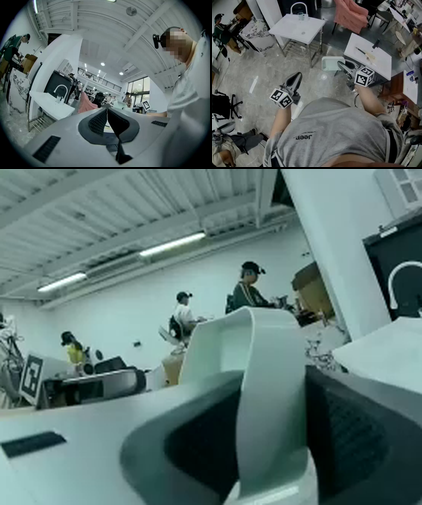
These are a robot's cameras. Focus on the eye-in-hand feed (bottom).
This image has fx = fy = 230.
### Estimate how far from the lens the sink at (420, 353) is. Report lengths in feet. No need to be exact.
2

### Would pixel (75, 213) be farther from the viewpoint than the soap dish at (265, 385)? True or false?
true

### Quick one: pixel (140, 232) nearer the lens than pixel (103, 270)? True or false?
true

